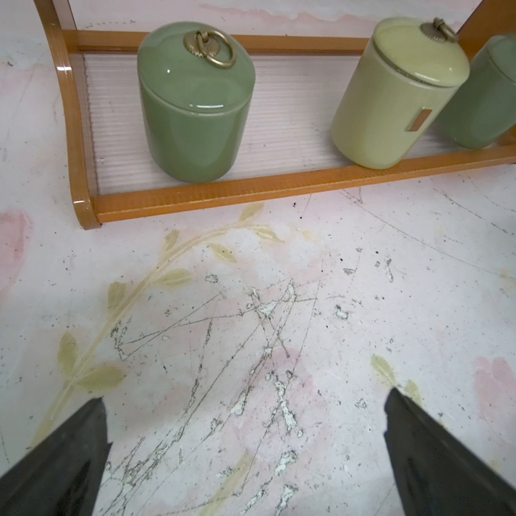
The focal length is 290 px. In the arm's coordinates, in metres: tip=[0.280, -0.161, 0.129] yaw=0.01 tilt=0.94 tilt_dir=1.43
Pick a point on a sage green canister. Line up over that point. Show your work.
Sage green canister: at (195, 69)
Spot straight below the gripper: (215, 408)
Error right in the picture ≈ -0.029 m
Error up in the picture ≈ 0.166 m
Picture right, in the arm's axes = (cos(yaw), sin(yaw)) = (cos(0.01), sin(0.01)) = (1.000, 0.010)
Picture up, in the arm's axes = (-sin(yaw), cos(yaw)) = (-0.010, 1.000)
Move = error right · picture right + error up · picture up = -0.029 · (1.000, 0.010) + 0.166 · (-0.010, 1.000) = (-0.031, 0.166) m
Goal = tip + move = (0.280, -0.161) + (-0.031, 0.166) = (0.249, 0.005) m
Length of the move = √((-0.031)² + 0.166²) = 0.169 m
Lined up before moving (within 0.02 m)? 0.169 ≥ 0.02, so no
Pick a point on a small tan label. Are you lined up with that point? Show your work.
Small tan label: at (424, 113)
Spot straight below the gripper: (215, 408)
Error right in the picture ≈ 0.145 m
Error up in the picture ≈ 0.192 m
Picture right, in the arm's axes = (cos(yaw), sin(yaw)) = (cos(0.01), sin(0.01)) = (1.000, 0.010)
Picture up, in the arm's axes = (-sin(yaw), cos(yaw)) = (-0.010, 1.000)
Move = error right · picture right + error up · picture up = 0.145 · (1.000, 0.010) + 0.192 · (-0.010, 1.000) = (0.143, 0.193) m
Goal = tip + move = (0.280, -0.161) + (0.143, 0.193) = (0.423, 0.032) m
Length of the move = √(0.143² + 0.193²) = 0.240 m
Lined up (within 0.02 m)? 0.240 ≥ 0.02, so no
